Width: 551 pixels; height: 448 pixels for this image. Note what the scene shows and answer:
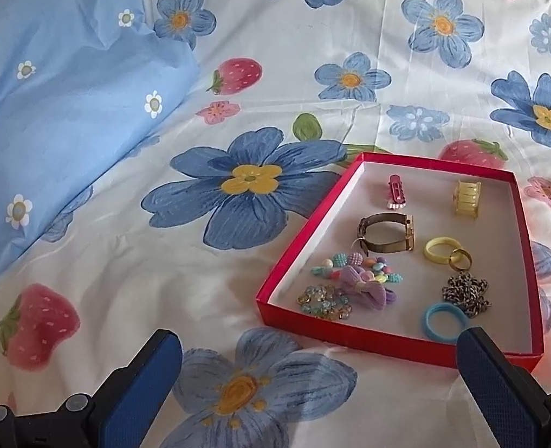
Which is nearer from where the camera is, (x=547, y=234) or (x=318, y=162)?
(x=547, y=234)

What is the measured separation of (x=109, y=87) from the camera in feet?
1.665

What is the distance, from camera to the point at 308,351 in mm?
209

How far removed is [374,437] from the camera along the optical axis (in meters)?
0.150

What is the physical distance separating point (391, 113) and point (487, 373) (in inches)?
21.13

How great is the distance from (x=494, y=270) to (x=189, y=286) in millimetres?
282

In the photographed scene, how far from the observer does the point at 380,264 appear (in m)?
0.288

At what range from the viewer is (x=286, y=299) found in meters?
0.272

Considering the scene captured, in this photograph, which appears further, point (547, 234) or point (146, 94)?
point (146, 94)

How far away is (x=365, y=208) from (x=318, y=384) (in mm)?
237

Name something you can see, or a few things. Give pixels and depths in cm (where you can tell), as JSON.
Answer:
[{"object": "light blue pillow", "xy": [27, 103]}, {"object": "watch", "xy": [387, 233], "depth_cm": 33.2}, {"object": "blue ring", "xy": [444, 322]}, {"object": "dark chain", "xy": [468, 293]}, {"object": "red tray", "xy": [401, 347], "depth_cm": 19.7}]

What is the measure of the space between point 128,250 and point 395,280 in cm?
28.0

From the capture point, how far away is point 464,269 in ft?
0.865

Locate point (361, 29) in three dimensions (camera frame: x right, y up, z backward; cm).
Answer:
(15.8, 38.9, -56.7)

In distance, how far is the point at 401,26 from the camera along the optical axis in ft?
1.775

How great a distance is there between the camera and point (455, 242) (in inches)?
11.56

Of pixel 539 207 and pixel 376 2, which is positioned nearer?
pixel 539 207

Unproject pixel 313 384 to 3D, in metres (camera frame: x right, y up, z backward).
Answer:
(0.020, -0.094, -0.181)
